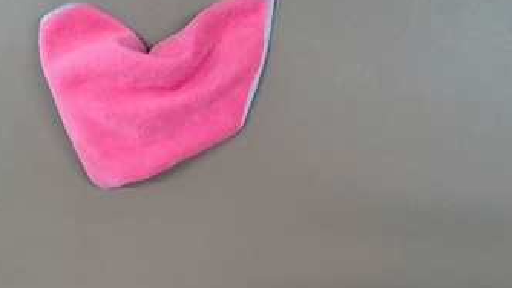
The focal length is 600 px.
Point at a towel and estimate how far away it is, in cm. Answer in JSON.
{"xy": [140, 108], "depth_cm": 53.6}
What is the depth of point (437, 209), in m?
0.575
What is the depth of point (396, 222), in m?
0.579
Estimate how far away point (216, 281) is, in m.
0.594
